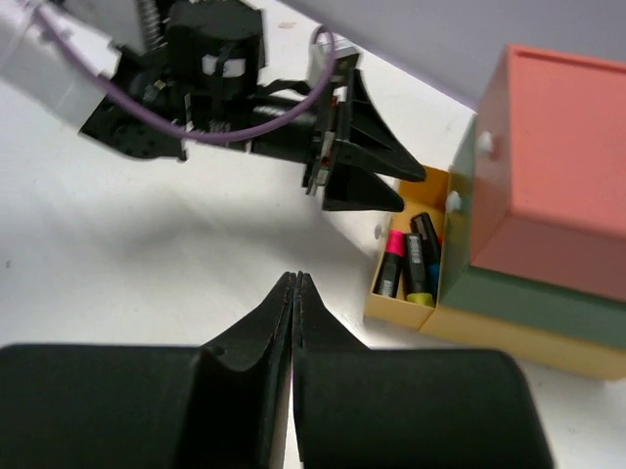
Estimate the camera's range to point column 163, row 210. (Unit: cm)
48.5

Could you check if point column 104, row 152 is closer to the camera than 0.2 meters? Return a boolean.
false

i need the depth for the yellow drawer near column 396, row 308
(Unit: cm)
37.7

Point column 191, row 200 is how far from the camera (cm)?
49.4

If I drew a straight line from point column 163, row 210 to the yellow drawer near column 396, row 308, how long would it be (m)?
0.311

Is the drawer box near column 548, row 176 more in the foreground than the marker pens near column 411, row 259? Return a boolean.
true

